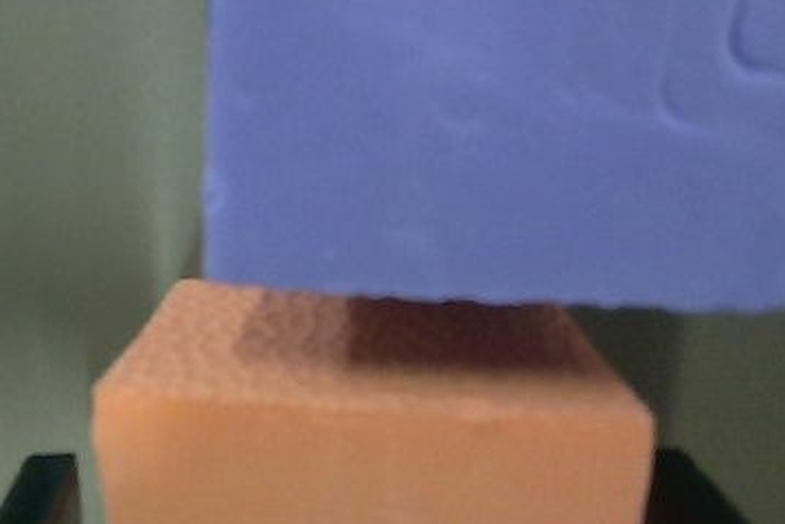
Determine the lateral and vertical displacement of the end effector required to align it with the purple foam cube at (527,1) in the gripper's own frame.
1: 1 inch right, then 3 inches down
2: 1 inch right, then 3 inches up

2

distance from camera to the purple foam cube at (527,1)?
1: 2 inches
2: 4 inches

2

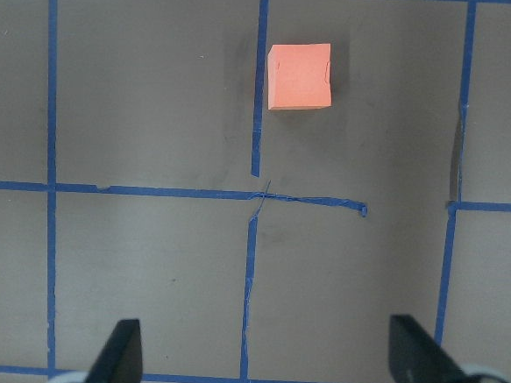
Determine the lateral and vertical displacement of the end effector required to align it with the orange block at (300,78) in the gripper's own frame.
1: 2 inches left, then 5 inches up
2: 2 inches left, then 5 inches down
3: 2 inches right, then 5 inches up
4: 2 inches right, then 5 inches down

3

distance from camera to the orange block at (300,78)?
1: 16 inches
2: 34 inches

1

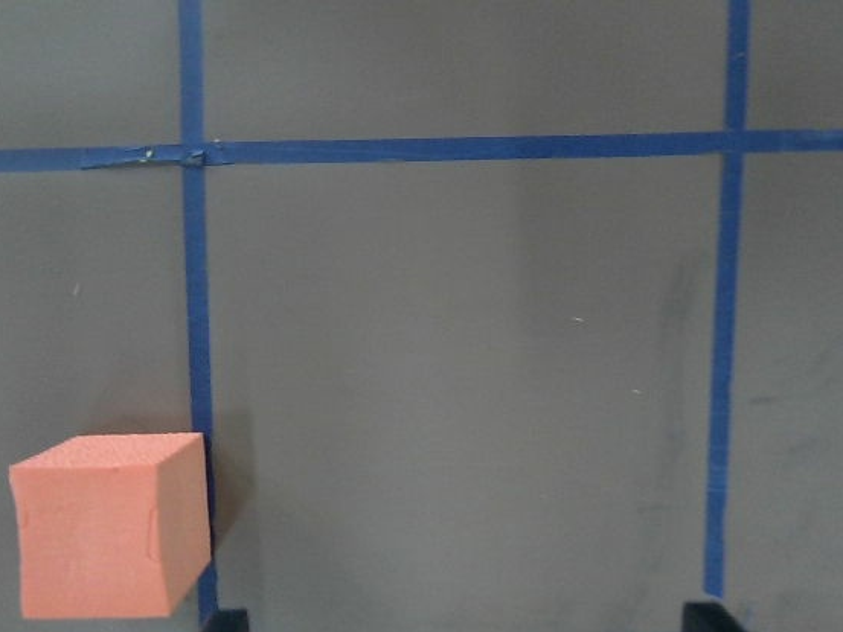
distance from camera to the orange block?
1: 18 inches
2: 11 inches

2

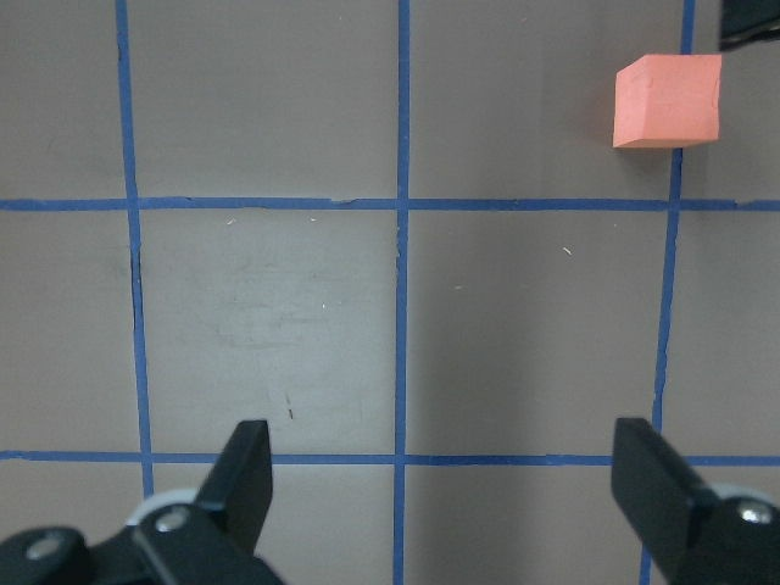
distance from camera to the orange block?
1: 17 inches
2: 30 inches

1

